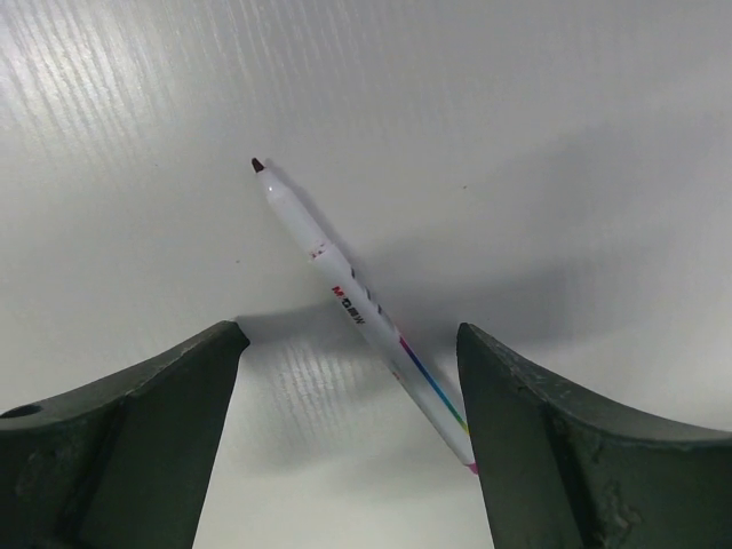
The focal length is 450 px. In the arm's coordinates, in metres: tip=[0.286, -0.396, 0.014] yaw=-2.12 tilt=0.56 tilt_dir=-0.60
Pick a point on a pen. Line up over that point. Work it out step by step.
Pen: at (367, 315)
Where the gripper would land: (368, 333)
Error right in the picture ~ 0.000 m
Error up in the picture ~ 0.008 m
Picture right, in the arm's axes = (cos(yaw), sin(yaw)) = (cos(-2.12), sin(-2.12)) = (-0.522, -0.853)
Picture up, in the arm's axes = (-sin(yaw), cos(yaw)) = (0.853, -0.522)
Move = error right * picture right + error up * picture up = 0.000 * (-0.522, -0.853) + 0.008 * (0.853, -0.522) = (0.007, -0.004) m
New position = tip + move = (0.286, -0.396) + (0.007, -0.004) = (0.293, -0.400) m
Distance to move = sqrt(0.007**2 + (-0.004)**2) = 0.008 m
Lined up before the move (within 0.02 m)? 0.008 < 0.02, so yes
